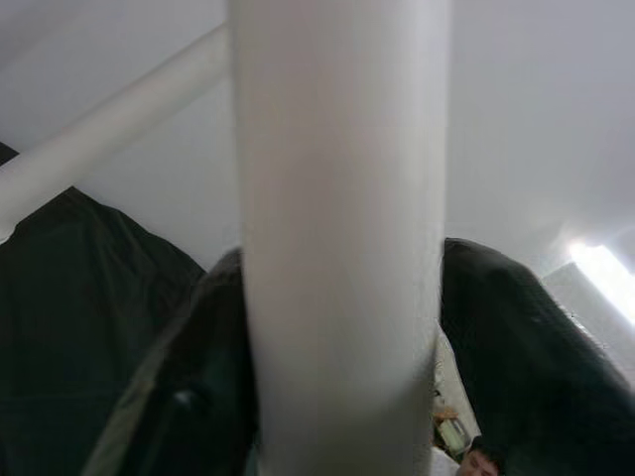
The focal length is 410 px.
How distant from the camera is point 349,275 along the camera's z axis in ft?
0.199

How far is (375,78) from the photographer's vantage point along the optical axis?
0.190 feet

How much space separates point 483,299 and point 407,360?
0.67 inches

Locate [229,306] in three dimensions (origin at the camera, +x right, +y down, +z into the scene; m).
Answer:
(-0.015, 0.012, 0.067)

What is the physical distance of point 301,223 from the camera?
0.061m

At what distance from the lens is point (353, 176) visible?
59 millimetres

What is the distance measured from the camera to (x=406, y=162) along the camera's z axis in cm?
6.1

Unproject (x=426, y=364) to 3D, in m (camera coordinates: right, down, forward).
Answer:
(0.018, 0.021, 0.068)

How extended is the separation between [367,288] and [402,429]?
2.5 centimetres

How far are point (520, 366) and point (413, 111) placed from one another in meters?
0.041

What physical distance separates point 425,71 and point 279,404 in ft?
0.191

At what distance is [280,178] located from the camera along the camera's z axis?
0.061 metres

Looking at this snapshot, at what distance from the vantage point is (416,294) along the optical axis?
0.210 feet

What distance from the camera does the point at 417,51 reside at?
59mm

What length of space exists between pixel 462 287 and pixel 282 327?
3.4 cm

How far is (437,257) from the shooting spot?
69 millimetres

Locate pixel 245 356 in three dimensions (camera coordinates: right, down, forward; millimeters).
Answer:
(-12, 20, 66)
